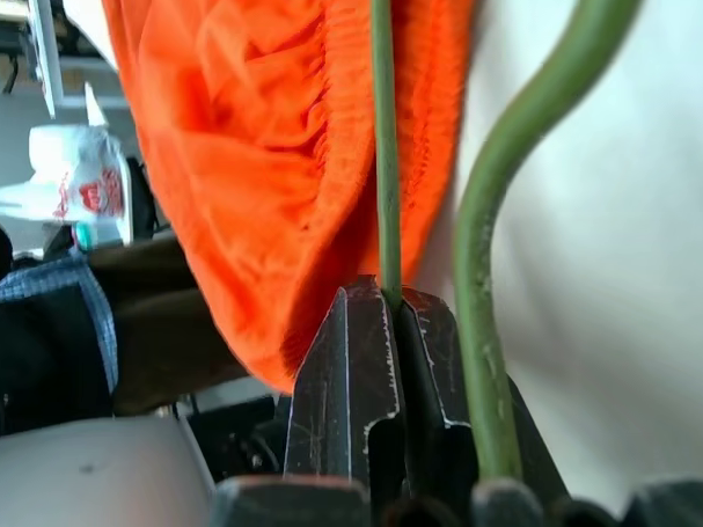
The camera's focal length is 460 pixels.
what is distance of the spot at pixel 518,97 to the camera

around 58 mm

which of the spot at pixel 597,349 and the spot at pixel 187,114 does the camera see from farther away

the spot at pixel 187,114

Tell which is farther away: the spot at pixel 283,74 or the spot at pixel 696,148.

the spot at pixel 283,74

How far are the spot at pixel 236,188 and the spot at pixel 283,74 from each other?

around 37 mm

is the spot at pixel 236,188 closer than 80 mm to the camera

no

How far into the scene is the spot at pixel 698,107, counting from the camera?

around 80 mm

